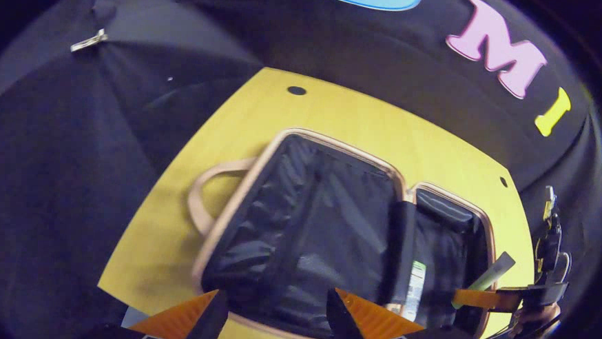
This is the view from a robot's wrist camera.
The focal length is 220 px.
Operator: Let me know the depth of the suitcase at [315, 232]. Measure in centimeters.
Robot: 28.6
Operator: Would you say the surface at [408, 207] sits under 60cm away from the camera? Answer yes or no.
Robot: Yes.
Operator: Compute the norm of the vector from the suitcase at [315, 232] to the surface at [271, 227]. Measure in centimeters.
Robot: 6.1
